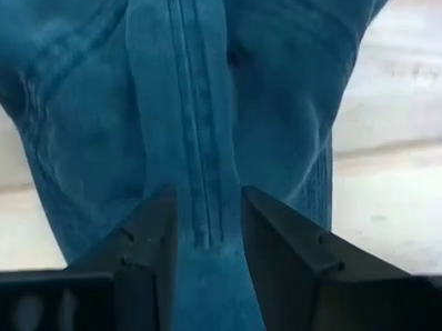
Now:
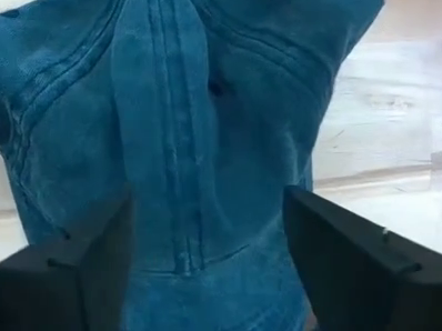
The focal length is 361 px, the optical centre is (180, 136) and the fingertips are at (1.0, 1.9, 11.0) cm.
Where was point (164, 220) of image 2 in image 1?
[184, 192]
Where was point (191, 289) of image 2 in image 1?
[210, 262]
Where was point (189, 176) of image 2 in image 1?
[208, 145]
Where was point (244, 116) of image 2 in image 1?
[264, 84]
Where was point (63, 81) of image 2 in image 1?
[78, 52]
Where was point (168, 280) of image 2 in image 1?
[187, 253]
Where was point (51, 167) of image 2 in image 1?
[68, 139]
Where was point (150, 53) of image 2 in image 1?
[166, 21]
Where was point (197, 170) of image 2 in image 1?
[216, 139]
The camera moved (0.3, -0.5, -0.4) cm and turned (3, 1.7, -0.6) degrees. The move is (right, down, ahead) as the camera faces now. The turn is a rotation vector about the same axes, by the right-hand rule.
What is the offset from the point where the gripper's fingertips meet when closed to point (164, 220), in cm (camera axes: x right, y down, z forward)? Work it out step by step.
Same point in image 1: (184, 192)
Lens distortion: small
With the camera's turn undone = (184, 192) rotated by (-3, -1.7, 0.6) degrees = (173, 212)
Disparity in x = 173 - 164 = 9 px, too small to triangulate
Estimated depth: about 16.5 cm
Right of the camera = (x - centre x) * depth / focal length = (164 - 180) * 16.5 / 361 = -0.7 cm
Down from the camera = (y - centre y) * depth / focal length = (220 - 136) * 16.5 / 361 = 3.8 cm
From the fingertips = (right, down, depth) - fingertips = (-0.7, 3.8, 16.5) - (1.0, 1.9, 11.0) = (-1.7, 1.9, 5.5) cm
Would the fingertips close on that exact spot? no
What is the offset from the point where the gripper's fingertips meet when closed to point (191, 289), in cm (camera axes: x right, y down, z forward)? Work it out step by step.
Same point in image 1: (210, 262)
Lens distortion: small
With the camera's turn undone = (210, 262) rotated by (-3, -1.7, 0.6) degrees = (198, 284)
Disparity in x = 198 - 191 = 7 px, too small to triangulate
Estimated depth: about 17.9 cm
Right of the camera = (x - centre x) * depth / focal length = (191 - 180) * 17.9 / 361 = 0.5 cm
Down from the camera = (y - centre y) * depth / focal length = (289 - 136) * 17.9 / 361 = 7.6 cm
From the fingertips = (right, down, depth) - fingertips = (0.5, 7.6, 17.9) - (1.0, 1.9, 11.0) = (-0.5, 5.7, 6.9) cm
Would the fingertips close on that exact spot? no
